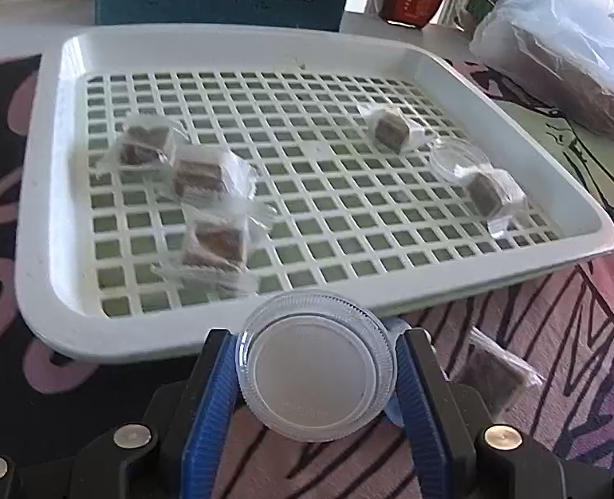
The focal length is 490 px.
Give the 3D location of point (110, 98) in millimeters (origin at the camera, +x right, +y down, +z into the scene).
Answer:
(-125, -94, 282)

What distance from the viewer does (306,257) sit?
223 millimetres

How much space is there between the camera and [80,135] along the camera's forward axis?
0.815 feet

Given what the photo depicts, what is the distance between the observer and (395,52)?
1.292ft

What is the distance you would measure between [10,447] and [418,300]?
0.16m

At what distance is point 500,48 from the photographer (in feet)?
1.60

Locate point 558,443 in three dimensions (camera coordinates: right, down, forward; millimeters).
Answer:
(114, 90, 190)

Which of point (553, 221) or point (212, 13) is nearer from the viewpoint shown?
point (553, 221)

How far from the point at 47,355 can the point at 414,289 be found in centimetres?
14.5

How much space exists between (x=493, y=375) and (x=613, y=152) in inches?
15.13

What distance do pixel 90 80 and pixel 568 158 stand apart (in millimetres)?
399

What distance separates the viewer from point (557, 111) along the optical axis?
18.53 inches

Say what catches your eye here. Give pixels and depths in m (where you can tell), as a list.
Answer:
- clear round lid (316, 375)
- tray (440, 76): 0.385 m

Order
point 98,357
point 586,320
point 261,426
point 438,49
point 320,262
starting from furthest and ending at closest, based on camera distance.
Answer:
1. point 438,49
2. point 586,320
3. point 320,262
4. point 261,426
5. point 98,357

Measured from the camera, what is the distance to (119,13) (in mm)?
393

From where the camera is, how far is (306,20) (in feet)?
1.54

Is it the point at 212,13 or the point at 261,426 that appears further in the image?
the point at 212,13

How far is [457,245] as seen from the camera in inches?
10.00
